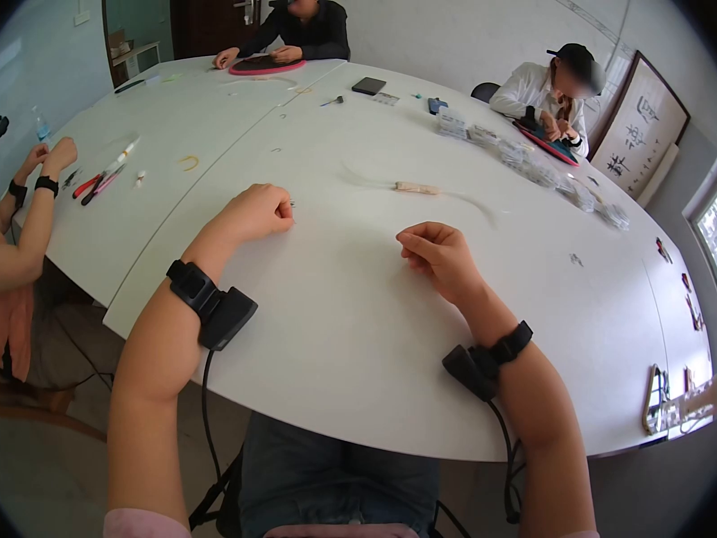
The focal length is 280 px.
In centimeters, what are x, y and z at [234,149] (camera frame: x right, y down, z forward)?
(-23.8, -23.4, 46.1)

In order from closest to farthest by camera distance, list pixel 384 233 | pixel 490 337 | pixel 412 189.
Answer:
1. pixel 490 337
2. pixel 384 233
3. pixel 412 189

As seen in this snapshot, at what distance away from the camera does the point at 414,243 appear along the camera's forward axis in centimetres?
32.2

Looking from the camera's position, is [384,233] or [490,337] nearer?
[490,337]

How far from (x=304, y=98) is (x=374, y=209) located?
474mm

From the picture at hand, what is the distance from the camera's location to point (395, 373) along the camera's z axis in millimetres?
292

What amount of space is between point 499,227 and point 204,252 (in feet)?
1.501

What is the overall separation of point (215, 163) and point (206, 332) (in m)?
0.340

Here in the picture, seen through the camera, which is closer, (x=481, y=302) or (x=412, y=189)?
(x=481, y=302)

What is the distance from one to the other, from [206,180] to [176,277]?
24.9 centimetres

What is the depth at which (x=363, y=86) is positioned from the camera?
73.8 centimetres

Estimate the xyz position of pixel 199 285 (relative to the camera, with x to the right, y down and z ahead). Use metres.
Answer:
(-0.159, 0.016, 0.242)

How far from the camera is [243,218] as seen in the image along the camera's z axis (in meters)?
0.278

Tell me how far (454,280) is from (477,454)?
22.3cm

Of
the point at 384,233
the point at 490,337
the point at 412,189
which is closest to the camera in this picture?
the point at 490,337

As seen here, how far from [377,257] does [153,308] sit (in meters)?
0.275

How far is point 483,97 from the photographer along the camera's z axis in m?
1.213

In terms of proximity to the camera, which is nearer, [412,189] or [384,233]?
[384,233]

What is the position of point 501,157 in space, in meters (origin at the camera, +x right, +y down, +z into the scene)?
(0.380, -0.295, 0.616)

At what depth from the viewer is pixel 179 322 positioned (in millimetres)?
227

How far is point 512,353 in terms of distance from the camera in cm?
25.1

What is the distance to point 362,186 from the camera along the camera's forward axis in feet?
1.437

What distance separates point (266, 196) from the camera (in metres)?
0.301
